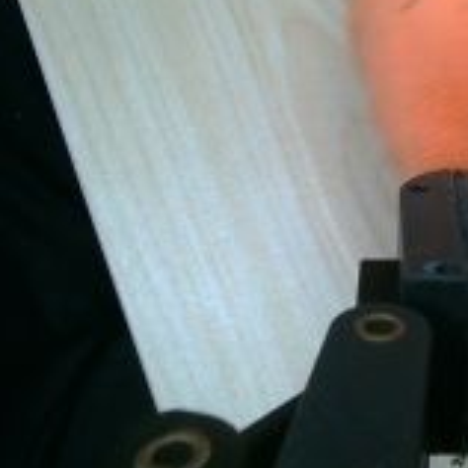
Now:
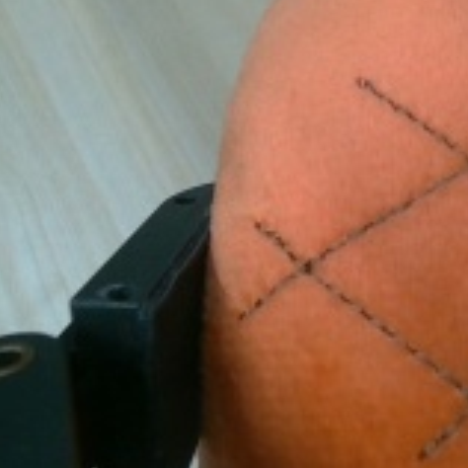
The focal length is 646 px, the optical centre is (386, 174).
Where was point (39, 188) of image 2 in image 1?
out of view
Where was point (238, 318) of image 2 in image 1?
moved
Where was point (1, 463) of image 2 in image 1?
on the gripper
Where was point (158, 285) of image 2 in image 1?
on the gripper
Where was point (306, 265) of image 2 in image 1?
moved
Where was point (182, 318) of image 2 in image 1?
on the gripper
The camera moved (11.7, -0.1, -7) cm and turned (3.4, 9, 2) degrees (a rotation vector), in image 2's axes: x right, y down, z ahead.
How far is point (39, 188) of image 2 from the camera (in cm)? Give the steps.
In image 1: out of view, so can't triangulate
Depth ~ 22.4 cm
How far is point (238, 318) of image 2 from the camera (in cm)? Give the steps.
In image 1: it moved, so can't triangulate
Depth ~ 7.0 cm
